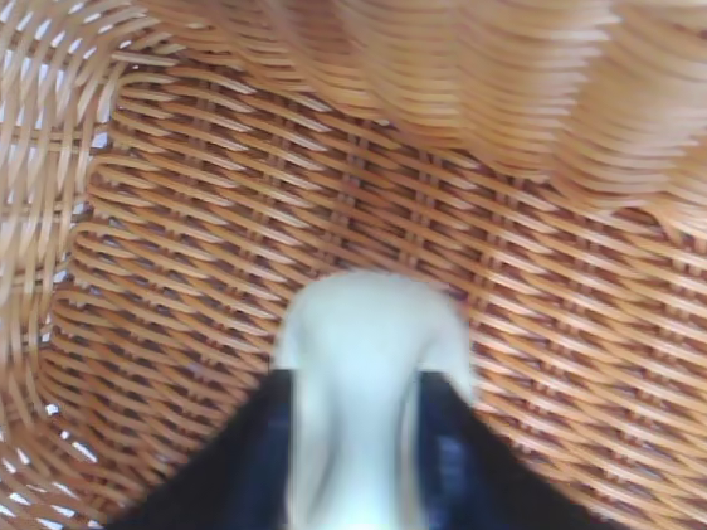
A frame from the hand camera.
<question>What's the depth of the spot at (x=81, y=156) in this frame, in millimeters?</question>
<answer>185mm</answer>
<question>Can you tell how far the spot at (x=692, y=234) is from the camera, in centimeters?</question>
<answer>15.3cm</answer>
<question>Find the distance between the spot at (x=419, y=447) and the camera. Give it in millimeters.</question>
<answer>113mm</answer>
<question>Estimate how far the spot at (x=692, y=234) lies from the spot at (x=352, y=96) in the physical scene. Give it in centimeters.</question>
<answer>8.7cm</answer>
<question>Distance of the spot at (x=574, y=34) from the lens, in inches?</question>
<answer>3.9in</answer>
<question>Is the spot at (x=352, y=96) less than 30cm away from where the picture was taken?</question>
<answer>yes</answer>
